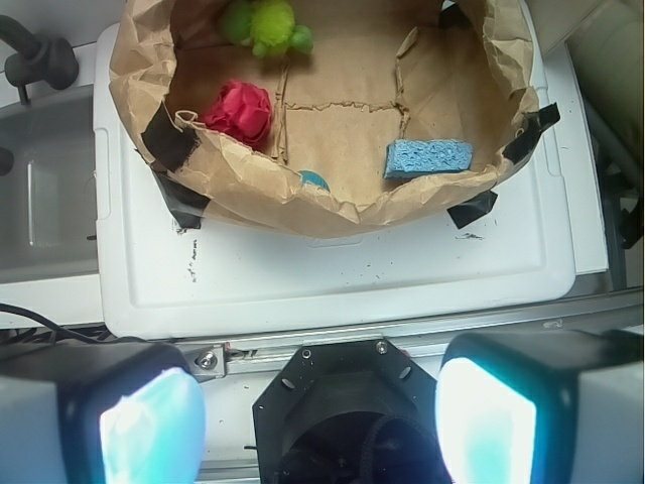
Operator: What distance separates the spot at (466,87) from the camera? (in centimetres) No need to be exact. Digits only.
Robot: 28
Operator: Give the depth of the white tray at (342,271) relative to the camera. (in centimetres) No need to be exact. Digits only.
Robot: 28
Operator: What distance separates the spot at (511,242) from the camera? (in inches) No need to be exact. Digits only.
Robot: 11
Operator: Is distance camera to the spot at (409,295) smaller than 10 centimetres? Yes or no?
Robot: No
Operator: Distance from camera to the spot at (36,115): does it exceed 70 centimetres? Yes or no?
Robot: No
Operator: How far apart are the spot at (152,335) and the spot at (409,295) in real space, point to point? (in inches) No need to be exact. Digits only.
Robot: 9
